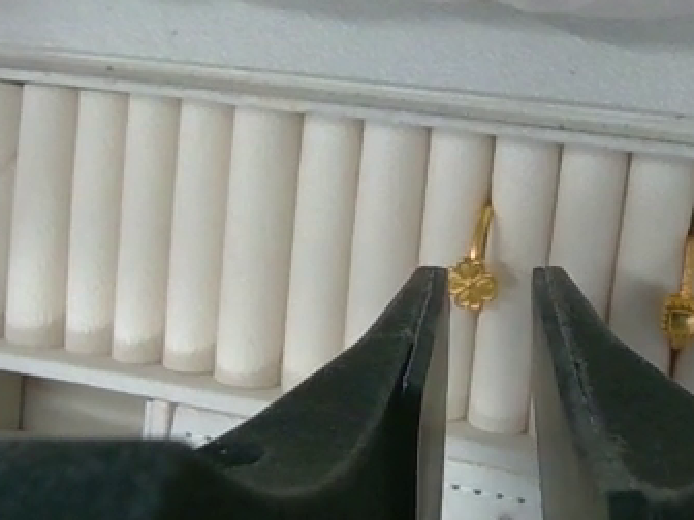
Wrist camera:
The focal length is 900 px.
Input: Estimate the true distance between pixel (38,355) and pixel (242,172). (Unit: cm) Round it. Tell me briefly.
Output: Around 6 centimeters, point to point.
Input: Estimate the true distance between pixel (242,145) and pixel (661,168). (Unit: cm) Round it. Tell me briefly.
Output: Around 9 centimeters, point to point.
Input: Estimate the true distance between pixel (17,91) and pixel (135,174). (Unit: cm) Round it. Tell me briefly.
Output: Around 3 centimeters, point to point.
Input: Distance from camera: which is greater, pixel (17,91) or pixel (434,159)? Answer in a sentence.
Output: Pixel (17,91) is the more distant one.
